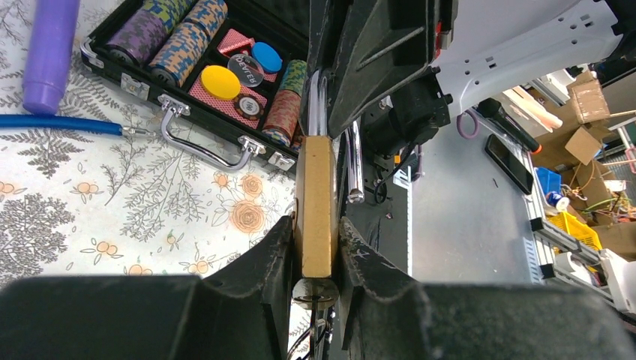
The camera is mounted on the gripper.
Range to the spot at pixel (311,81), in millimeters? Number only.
154
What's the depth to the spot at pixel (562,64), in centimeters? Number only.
39
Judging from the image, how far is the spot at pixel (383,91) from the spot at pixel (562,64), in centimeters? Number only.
35
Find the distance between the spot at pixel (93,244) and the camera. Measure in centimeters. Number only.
29
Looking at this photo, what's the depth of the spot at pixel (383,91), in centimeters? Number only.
18
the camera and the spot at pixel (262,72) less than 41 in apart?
Yes.
